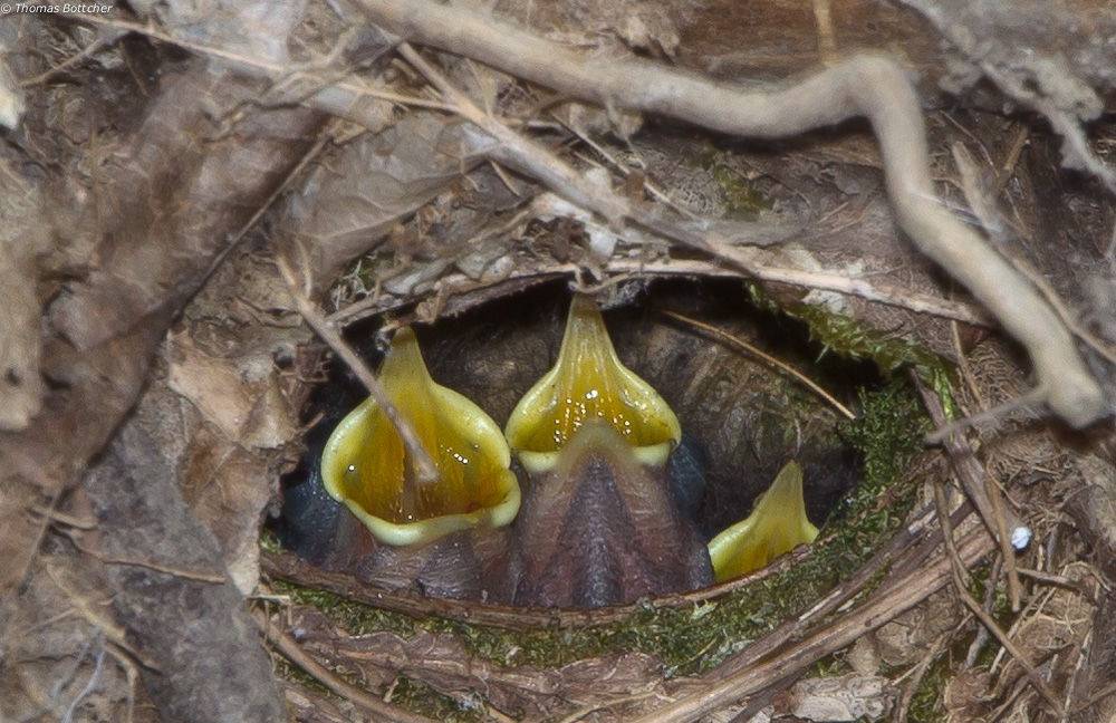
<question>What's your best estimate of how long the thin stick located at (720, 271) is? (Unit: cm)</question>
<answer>6.0 cm</answer>
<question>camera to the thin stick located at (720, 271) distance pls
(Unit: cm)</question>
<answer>16.8 cm</answer>
